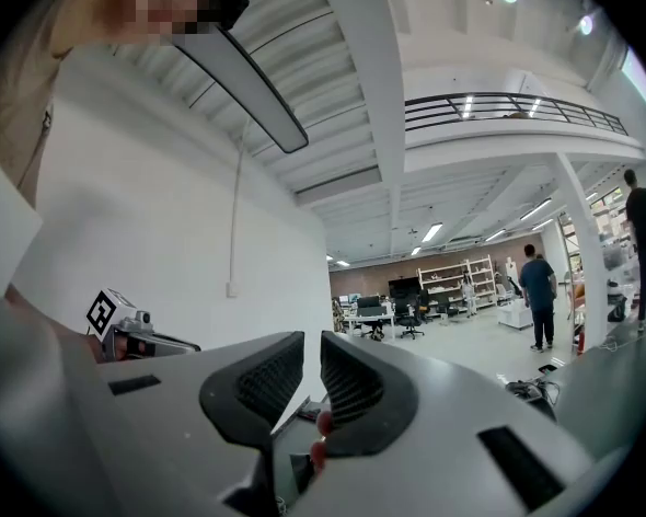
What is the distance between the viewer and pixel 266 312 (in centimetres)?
130.8

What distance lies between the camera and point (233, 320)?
3.245 ft

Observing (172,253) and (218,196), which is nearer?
(172,253)

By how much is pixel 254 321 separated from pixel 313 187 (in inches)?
69.54

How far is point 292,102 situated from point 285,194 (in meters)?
1.08

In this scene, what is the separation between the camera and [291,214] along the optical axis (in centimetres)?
201.1

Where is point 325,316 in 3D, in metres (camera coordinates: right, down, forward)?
(0.047, 0.887, 2.476)

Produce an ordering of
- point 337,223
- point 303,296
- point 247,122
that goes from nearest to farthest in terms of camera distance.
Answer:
point 247,122
point 303,296
point 337,223

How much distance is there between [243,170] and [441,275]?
618.9 cm

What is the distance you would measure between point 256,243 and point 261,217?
27.5 cm

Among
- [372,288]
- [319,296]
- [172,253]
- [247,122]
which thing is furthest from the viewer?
[372,288]

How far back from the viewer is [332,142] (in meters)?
1.42

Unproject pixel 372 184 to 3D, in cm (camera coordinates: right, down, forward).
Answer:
(59.3, -86.2, 180.2)

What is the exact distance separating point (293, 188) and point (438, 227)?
2.81 m

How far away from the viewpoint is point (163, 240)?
0.63 meters

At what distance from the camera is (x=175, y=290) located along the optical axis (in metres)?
0.67

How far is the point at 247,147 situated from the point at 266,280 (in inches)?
50.51

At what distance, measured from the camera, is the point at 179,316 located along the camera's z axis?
0.66 meters

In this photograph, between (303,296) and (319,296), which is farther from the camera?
(319,296)

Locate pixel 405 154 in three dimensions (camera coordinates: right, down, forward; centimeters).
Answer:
(94.9, -115.6, 158.0)

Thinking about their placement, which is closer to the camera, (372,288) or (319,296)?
(319,296)

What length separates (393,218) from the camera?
2952 millimetres

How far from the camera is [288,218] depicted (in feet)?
6.28
